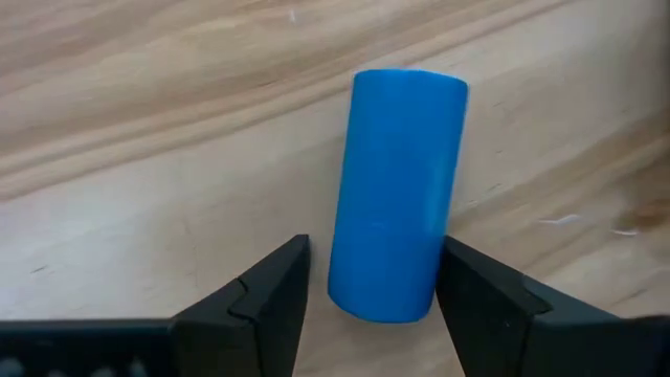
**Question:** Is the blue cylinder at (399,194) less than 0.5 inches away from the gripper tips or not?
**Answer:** no

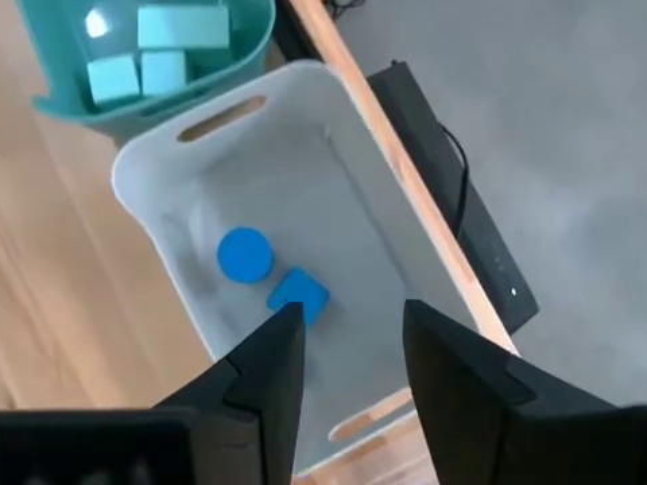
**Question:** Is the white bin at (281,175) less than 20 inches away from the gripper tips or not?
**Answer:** yes

